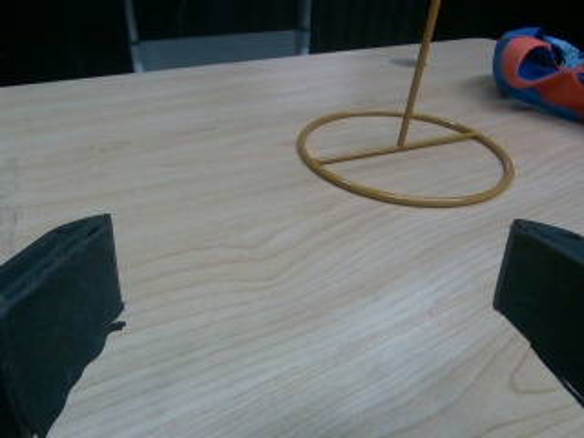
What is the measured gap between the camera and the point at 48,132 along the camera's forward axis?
32.2 cm

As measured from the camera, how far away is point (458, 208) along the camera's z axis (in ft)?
0.83

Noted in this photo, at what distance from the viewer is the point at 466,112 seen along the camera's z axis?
398 millimetres

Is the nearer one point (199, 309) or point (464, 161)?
point (199, 309)

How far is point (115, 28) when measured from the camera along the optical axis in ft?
4.88

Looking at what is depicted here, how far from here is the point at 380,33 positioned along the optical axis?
2.52 meters

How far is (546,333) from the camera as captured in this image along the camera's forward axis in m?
0.08

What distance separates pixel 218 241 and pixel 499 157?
23.1 centimetres

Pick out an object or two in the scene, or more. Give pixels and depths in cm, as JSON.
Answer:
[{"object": "cap", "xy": [575, 77], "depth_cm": 36.1}]

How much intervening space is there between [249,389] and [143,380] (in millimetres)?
40

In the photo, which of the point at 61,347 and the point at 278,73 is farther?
the point at 278,73

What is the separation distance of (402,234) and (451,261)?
0.03 metres

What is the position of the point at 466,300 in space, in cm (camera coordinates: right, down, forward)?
(8.0, 3.8, 18.8)

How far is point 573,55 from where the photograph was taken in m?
0.41

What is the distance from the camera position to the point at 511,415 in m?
0.14

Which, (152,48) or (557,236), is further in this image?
(152,48)

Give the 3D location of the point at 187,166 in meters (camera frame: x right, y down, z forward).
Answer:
(-0.076, -0.037, 0.281)

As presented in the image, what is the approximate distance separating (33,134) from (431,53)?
21.32 inches
